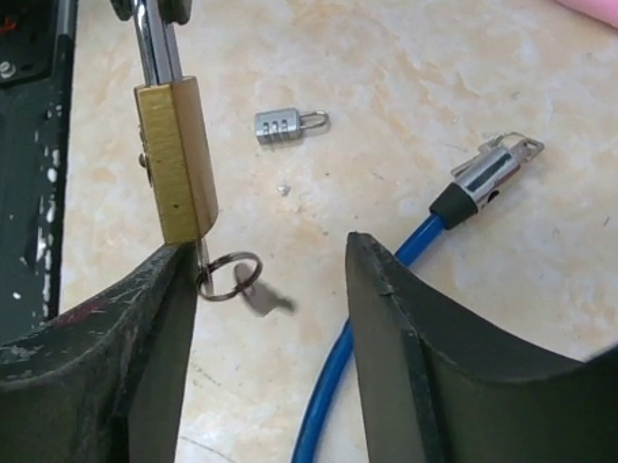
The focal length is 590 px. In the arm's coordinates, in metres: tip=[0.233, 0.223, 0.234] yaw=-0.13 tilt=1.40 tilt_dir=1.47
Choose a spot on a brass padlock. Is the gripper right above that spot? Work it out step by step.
Brass padlock: pixel (177, 150)
Where the gripper would land: (338, 393)
Offset right in the image ≈ -0.012 m
Offset up in the image ≈ 0.002 m
Image right, in the arm's axes = (cos(yaw), sin(yaw)) = (cos(-0.13), sin(-0.13)) = (0.992, -0.130)
Image up, in the arm's axes = (-sin(yaw), cos(yaw)) = (0.130, 0.992)
Move = offset right × image right + offset up × image up = -0.012 × (0.992, -0.130) + 0.002 × (0.130, 0.992) = (-0.012, 0.004) m
Target = tip + move = (0.233, 0.223) + (-0.012, 0.004) = (0.221, 0.227) m
Distance to move = √((-0.012)² + 0.004²) = 0.013 m
Lined up (within 0.02 m)? 0.013 < 0.02, so yes
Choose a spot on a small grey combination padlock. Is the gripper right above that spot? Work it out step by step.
Small grey combination padlock: pixel (280, 125)
Where the gripper would land: (338, 393)
Offset right in the image ≈ -0.035 m
Offset up in the image ≈ 0.181 m
Image right, in the arm's axes = (cos(yaw), sin(yaw)) = (cos(-0.13), sin(-0.13)) = (0.992, -0.130)
Image up, in the arm's axes = (-sin(yaw), cos(yaw)) = (0.130, 0.992)
Move = offset right × image right + offset up × image up = -0.035 × (0.992, -0.130) + 0.181 × (0.130, 0.992) = (-0.011, 0.184) m
Target = tip + move = (0.233, 0.223) + (-0.011, 0.184) = (0.222, 0.407) m
Distance to move = √((-0.011)² + 0.184²) = 0.184 m
Lined up (within 0.02 m)? 0.184 ≥ 0.02, so no
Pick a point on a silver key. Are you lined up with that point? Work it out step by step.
Silver key: pixel (264, 299)
Where the gripper would land: (338, 393)
Offset right in the image ≈ -0.046 m
Offset up in the image ≈ 0.059 m
Image right, in the arm's axes = (cos(yaw), sin(yaw)) = (cos(-0.13), sin(-0.13)) = (0.992, -0.130)
Image up, in the arm's axes = (-sin(yaw), cos(yaw)) = (0.130, 0.992)
Move = offset right × image right + offset up × image up = -0.046 × (0.992, -0.130) + 0.059 × (0.130, 0.992) = (-0.038, 0.065) m
Target = tip + move = (0.233, 0.223) + (-0.038, 0.065) = (0.195, 0.288) m
Distance to move = √((-0.038)² + 0.065²) = 0.075 m
Lined up (within 0.02 m)? 0.075 ≥ 0.02, so no
